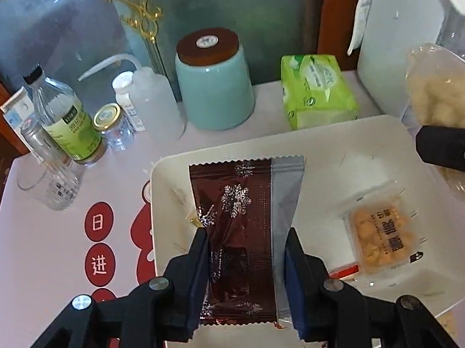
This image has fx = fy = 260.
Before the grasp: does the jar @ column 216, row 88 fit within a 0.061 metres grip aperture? No
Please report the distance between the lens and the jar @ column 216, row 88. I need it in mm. About 336 millimetres
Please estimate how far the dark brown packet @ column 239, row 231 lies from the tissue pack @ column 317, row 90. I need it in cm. About 29.4 centimetres
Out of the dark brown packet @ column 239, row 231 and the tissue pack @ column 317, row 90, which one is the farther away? The tissue pack
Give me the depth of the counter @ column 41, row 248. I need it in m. About 0.321 metres
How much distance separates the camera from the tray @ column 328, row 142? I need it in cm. About 31.0 centimetres
